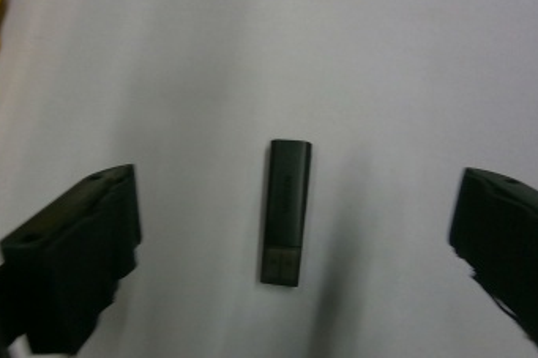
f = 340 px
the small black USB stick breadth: 1.7 centimeters
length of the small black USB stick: 6.0 centimeters
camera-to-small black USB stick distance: 14.4 centimeters
